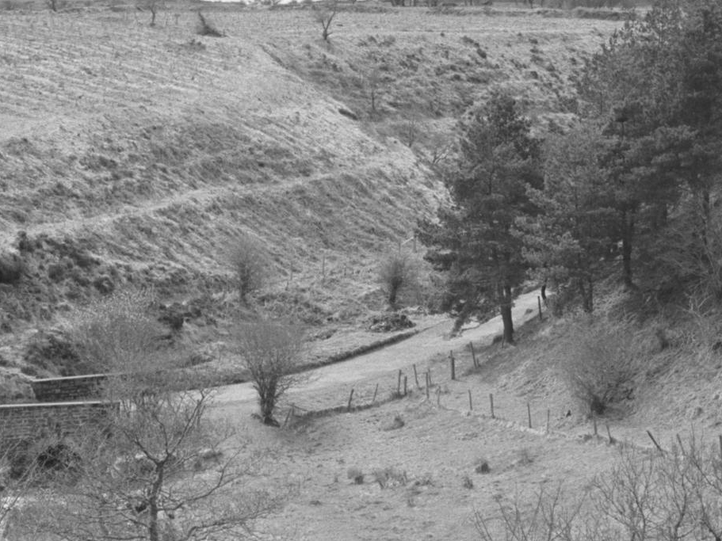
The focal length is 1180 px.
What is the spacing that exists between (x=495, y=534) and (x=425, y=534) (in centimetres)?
222

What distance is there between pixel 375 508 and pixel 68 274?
76.3 feet

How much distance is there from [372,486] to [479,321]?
16726mm

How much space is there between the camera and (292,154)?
233ft

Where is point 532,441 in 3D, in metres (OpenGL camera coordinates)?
(5.47, -5.52, -39.13)

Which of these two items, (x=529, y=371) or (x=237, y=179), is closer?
(x=529, y=371)

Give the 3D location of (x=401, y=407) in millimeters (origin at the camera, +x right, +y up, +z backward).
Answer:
(1533, -5343, -46679)

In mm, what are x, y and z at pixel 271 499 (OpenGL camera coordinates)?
(-2716, -6917, -35759)

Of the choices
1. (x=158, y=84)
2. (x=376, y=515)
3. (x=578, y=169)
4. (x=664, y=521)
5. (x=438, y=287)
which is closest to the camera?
(x=664, y=521)

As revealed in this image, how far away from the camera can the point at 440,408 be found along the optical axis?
148 ft

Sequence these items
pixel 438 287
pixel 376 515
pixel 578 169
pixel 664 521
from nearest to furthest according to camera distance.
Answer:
1. pixel 664 521
2. pixel 376 515
3. pixel 578 169
4. pixel 438 287

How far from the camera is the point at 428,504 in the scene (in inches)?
1409

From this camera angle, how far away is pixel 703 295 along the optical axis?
42020mm

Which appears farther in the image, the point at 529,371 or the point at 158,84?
the point at 158,84

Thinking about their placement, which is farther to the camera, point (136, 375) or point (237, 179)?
point (237, 179)

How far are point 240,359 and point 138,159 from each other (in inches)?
606

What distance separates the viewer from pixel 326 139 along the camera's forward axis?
245 feet

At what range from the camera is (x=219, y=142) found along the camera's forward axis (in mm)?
68632

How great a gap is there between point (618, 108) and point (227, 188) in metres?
26.3

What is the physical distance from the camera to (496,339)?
5219 centimetres

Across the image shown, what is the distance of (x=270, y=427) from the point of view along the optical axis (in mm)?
46100

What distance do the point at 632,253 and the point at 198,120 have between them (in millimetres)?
31874

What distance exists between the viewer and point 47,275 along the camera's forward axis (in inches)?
2081
